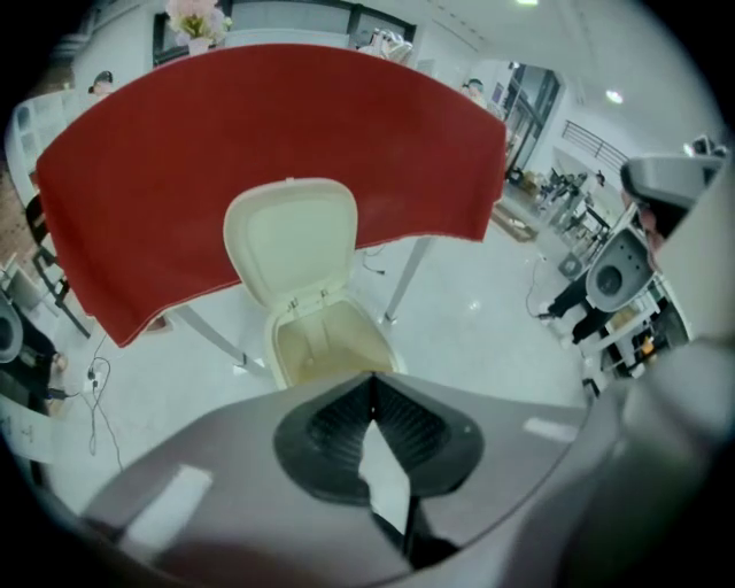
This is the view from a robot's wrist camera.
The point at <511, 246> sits one hundred sixty-one centimetres from the camera.
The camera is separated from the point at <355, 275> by ninety-six centimetres.
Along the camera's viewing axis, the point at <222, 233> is nineteen centimetres out.
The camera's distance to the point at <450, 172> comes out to twenty-six centimetres.
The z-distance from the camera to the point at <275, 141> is fourteen centimetres.
